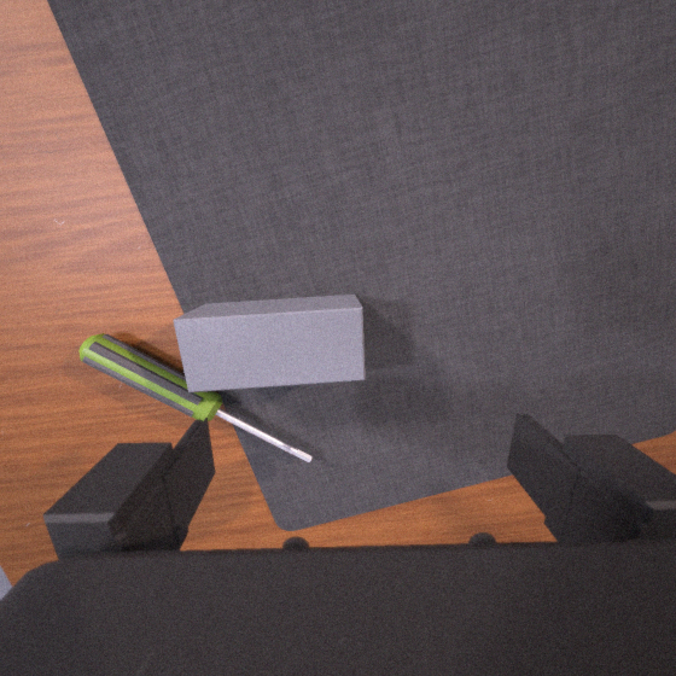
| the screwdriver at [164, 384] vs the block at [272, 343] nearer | the block |
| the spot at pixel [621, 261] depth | 16.7 cm |
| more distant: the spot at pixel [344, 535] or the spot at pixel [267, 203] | the spot at pixel [344, 535] |
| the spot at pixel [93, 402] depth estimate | 17.9 cm |
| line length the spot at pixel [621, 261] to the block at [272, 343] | 18.8 cm |
